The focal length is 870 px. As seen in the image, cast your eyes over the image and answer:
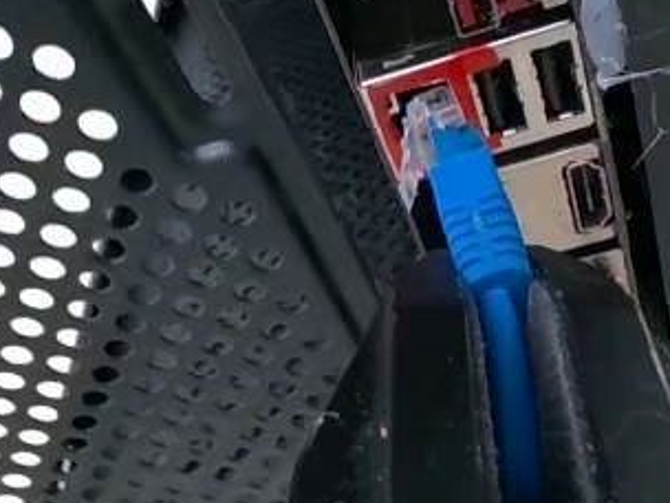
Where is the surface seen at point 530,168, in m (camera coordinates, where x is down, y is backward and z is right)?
(-0.011, -0.118, 0.027)

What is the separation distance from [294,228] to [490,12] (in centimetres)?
4.3

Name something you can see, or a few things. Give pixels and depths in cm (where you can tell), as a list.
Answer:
- blue ethernet cable (481, 248)
- port (402, 104): 11.2 cm

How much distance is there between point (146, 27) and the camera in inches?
4.12

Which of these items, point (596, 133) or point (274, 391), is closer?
point (596, 133)

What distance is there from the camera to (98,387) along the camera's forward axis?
14.7 centimetres

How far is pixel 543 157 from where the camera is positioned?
0.386ft

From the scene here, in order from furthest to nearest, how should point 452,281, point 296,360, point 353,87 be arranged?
point 296,360 → point 353,87 → point 452,281

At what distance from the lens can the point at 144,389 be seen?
0.15 metres

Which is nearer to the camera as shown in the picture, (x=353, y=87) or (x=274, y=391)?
(x=353, y=87)

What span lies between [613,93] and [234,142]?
0.05 metres

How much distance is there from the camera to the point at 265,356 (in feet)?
0.48

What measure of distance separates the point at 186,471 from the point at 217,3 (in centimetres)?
9.5

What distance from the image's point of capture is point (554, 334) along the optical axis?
7.1cm

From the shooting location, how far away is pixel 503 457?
2.82 inches

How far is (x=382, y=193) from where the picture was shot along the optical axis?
13.2cm

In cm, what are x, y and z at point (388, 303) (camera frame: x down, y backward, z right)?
(0.5, -8.1, 0.5)

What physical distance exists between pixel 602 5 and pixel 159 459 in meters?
0.11
